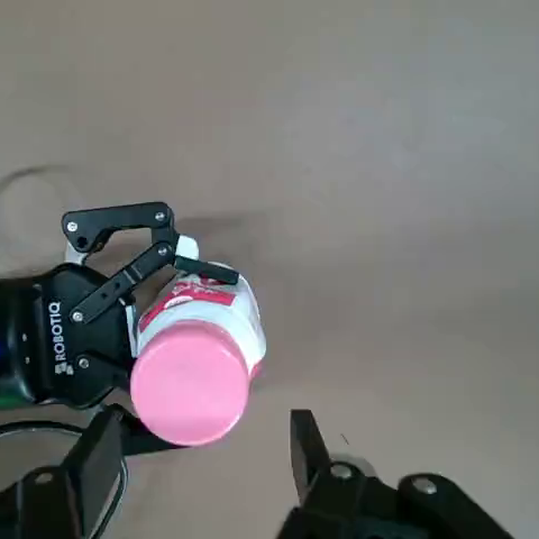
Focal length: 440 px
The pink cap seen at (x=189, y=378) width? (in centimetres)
3.8 cm.
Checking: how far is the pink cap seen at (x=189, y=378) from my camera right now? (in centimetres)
14.1 cm.
